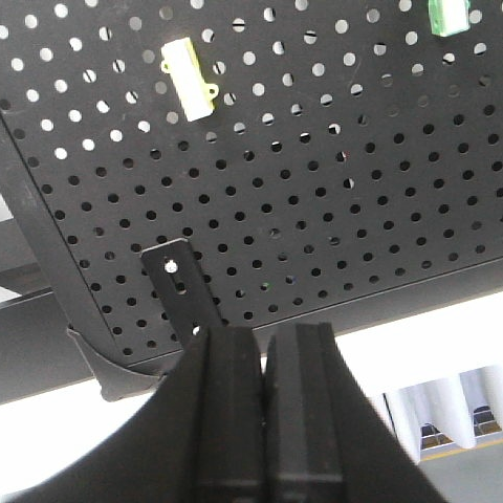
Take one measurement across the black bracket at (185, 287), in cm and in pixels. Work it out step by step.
Actual size ≈ 2.8 cm
Edges: (161, 300), (203, 279)
Size in the image = sqrt((203 - 161)^2 + (300 - 279)^2) = 47 px
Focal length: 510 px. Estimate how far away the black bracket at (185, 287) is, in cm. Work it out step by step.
Distance from the camera = focal length * actual size / size in the image = 510 * 2.8 / 47 = 30.4 cm
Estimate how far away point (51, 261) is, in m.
0.296
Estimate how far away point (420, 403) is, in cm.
118.2
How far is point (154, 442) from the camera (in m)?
0.068
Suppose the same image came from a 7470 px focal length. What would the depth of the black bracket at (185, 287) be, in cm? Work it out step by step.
Distance from the camera = focal length * actual size / size in the image = 7470 * 2.8 / 47 = 445.0 cm
